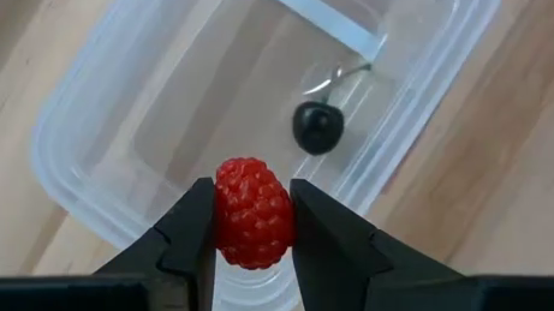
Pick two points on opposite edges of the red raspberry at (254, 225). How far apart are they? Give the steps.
Actual size ≈ 2.9 cm
Edge pixels: (253, 157), (255, 269)
Apparent size = √((255 - 253)² + (269 - 157)²) = 112 px
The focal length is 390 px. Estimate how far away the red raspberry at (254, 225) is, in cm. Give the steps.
Depth = focal length · actual size / apparent size = 390 · 2.9 / 112 = 10.1 cm
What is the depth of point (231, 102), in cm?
19.9
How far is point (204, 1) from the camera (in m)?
0.204
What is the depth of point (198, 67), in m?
0.201
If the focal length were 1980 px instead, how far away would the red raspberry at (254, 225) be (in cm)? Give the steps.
Depth = focal length · actual size / apparent size = 1980 · 2.9 / 112 = 51.3 cm
